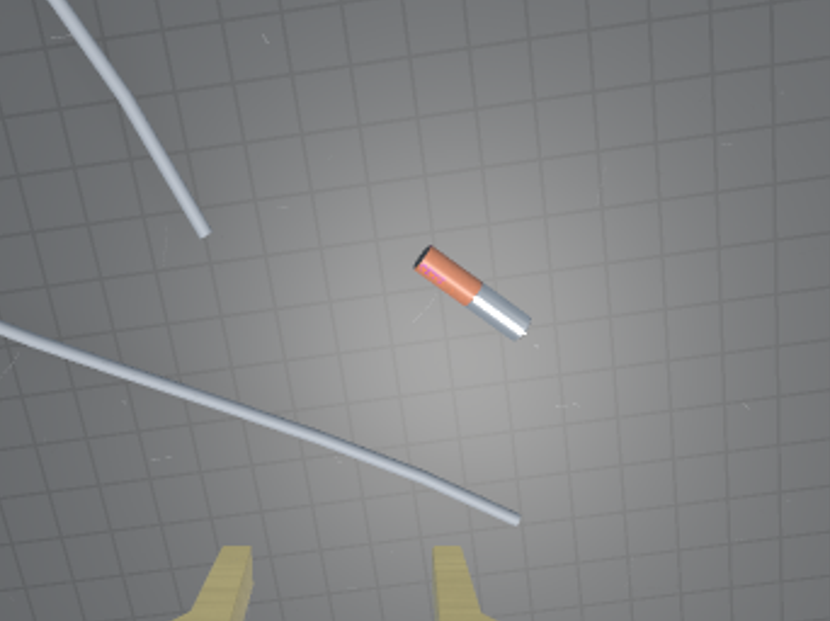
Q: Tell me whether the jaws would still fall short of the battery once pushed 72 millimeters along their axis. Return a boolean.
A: True
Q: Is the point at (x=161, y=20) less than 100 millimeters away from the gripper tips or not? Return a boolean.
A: False
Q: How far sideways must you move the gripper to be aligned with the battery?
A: Right by 39 millimeters.
